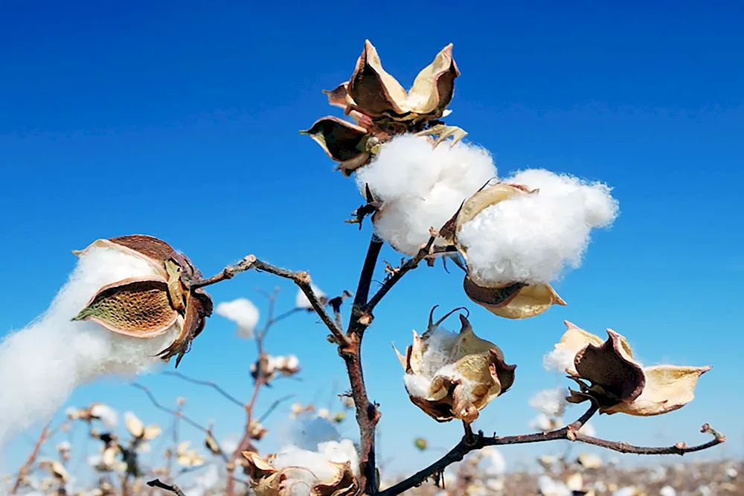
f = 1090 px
<question>The cotton fluff tuft at (537, 227) — depth?
A. 20.8 centimeters
B. 37.5 centimeters</question>
<answer>B.</answer>
<question>For this image, is the cotton seed pod at (623, 376) less than 100 centimeters away from the camera?
A. No
B. Yes</question>
<answer>B.</answer>
<question>what depth is the spot at pixel (607, 391) at
A. 40.3 centimeters
B. 121.4 centimeters
C. 84.1 centimeters
D. 58.2 centimeters</question>
<answer>A.</answer>
<question>what is distance of the spot at pixel (483, 233) to the camera
A. 38.0 centimeters
B. 56.7 centimeters
C. 126.7 centimeters
D. 84.8 centimeters</question>
<answer>A.</answer>
<question>If you stretched a string from the cotton fluff tuft at (537, 227) straight to the cotton seed pod at (623, 376), how long would it be?
A. 15.6 centimeters
B. 4.5 centimeters
C. 10.3 centimeters
D. 6.8 centimeters</question>
<answer>D.</answer>
